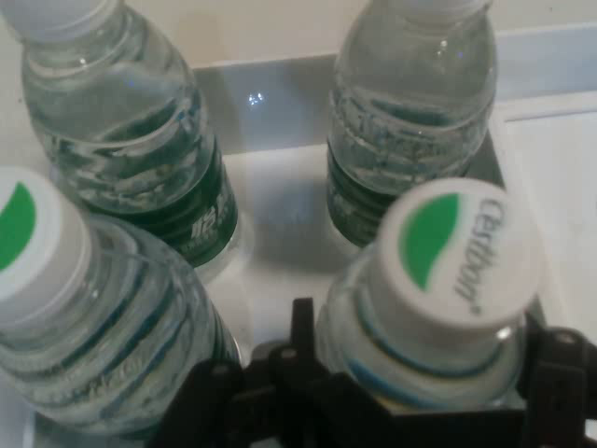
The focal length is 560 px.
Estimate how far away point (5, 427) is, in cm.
26.9
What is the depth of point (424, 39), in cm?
16.7
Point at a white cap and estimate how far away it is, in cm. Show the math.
Pixel: (44, 233)
Opposite edges: (45, 178), (45, 318)
Size in the image = 318 - 178 = 140 px
Physical size ≈ 2.8 cm
Distance = focal length · physical size / size in the image = 560 · 2.8 / 140 = 11.2 cm
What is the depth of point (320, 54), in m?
0.272
